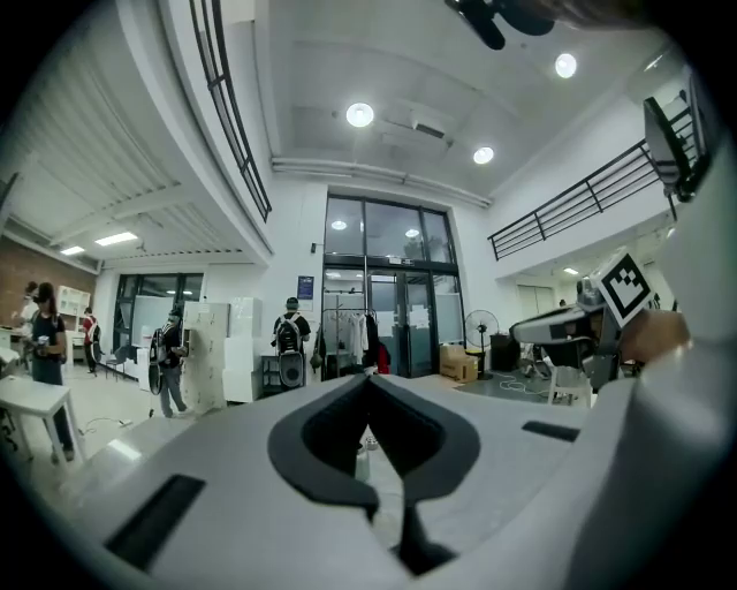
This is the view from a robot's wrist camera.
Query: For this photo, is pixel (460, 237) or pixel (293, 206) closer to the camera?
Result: pixel (293, 206)
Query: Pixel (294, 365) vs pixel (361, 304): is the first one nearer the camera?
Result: yes
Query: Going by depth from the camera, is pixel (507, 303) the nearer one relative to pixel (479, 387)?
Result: no
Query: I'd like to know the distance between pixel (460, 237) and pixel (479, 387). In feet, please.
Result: 12.5 ft
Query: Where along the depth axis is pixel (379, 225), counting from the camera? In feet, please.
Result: 13.8 ft
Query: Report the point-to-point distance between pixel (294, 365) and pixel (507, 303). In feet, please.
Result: 19.0 ft
